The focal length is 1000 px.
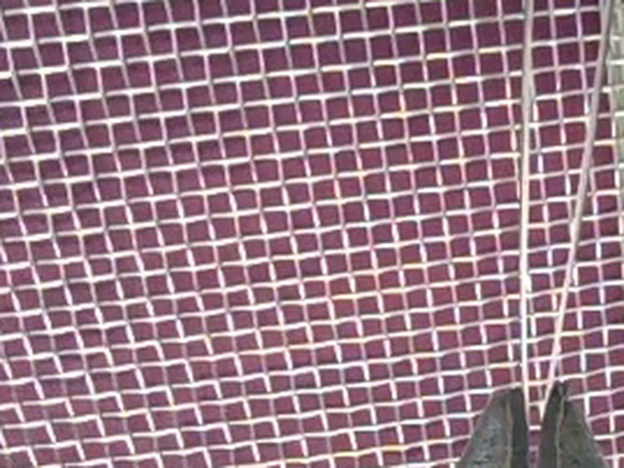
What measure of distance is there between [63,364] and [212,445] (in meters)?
0.03

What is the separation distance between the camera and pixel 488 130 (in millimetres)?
198

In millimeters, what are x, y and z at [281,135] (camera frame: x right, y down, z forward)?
(-5, -19, 205)

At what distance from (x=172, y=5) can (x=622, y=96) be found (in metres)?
0.09

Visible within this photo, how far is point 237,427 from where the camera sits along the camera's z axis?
0.721 feet

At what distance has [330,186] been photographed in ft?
0.68

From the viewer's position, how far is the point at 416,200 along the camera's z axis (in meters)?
0.20

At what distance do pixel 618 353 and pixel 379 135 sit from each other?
68mm

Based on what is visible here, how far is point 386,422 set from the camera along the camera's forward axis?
21.5cm

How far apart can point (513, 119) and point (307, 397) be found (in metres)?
0.07

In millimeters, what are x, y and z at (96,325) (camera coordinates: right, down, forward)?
(-42, 19, 217)

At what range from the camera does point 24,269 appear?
21.8 cm

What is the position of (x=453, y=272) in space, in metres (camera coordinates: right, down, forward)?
(0.029, 0.008, 0.206)

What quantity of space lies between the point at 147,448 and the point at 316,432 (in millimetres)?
36

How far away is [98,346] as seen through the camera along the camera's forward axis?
0.718ft

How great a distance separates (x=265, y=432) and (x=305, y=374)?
0.62 inches

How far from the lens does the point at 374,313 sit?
0.689ft

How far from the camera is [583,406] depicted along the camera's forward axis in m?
0.21
